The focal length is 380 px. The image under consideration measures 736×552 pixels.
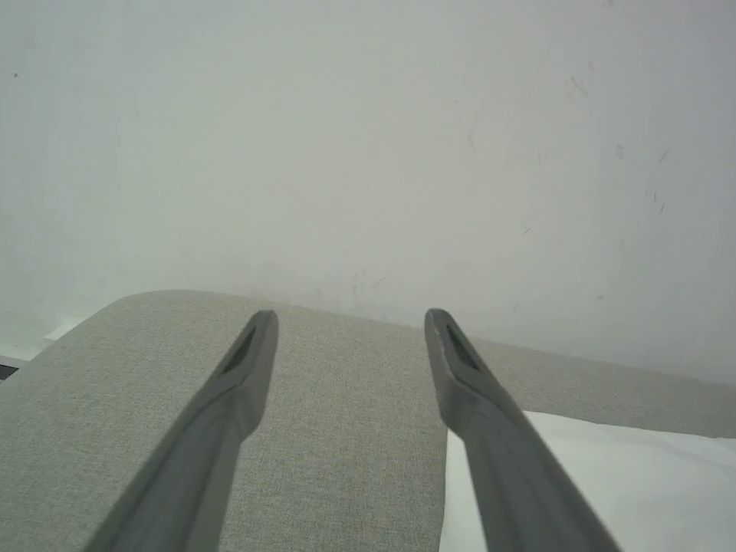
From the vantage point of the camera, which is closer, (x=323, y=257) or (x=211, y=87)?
(x=211, y=87)

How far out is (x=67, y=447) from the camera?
0.824ft

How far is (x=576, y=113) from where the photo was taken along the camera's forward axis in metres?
0.49

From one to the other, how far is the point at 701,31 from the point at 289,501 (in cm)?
67.5

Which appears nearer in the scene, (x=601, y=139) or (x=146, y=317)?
(x=146, y=317)

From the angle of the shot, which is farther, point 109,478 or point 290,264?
point 290,264

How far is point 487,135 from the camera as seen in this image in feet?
1.68

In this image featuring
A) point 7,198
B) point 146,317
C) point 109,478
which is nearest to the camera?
point 109,478

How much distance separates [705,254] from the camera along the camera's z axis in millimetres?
565

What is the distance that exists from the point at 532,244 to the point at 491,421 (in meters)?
0.56

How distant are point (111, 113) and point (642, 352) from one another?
0.92m

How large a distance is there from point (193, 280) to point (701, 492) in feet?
2.20

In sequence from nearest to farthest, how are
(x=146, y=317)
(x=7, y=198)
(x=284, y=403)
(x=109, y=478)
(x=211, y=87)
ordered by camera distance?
1. (x=109, y=478)
2. (x=284, y=403)
3. (x=146, y=317)
4. (x=211, y=87)
5. (x=7, y=198)

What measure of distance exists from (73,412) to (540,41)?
0.62 meters

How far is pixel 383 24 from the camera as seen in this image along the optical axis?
46.3 centimetres

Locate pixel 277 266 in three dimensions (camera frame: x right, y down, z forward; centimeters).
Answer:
(-14.7, -1.5, 61.4)

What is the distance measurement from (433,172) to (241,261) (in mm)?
331

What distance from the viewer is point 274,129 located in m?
0.52

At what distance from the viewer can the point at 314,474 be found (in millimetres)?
257

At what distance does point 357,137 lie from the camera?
0.52m

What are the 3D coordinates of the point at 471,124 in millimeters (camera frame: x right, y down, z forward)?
(139, -204, 507)

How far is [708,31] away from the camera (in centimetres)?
44.2

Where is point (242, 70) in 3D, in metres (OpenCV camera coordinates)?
(-0.168, -0.274, 0.494)
